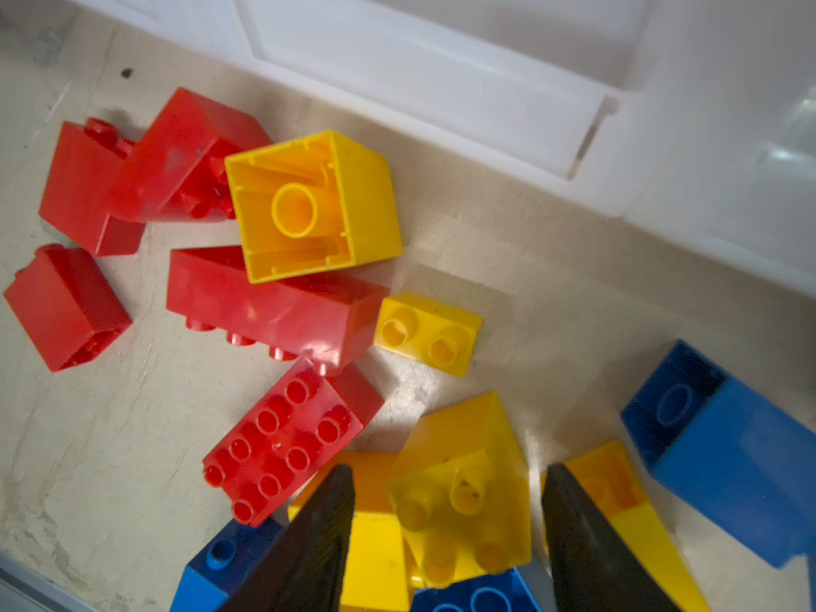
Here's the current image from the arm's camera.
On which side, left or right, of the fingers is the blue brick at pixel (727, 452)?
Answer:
right
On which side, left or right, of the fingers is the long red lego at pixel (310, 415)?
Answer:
left
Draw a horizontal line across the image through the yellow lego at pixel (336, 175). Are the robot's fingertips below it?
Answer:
yes
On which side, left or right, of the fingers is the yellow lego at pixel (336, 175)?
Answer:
left
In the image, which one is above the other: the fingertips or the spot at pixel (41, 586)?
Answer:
the fingertips
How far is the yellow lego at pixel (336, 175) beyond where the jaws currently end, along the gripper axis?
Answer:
34 mm
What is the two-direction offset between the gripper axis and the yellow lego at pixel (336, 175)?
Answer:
left by 27 mm / up by 67 mm
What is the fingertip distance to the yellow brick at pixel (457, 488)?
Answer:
10 mm
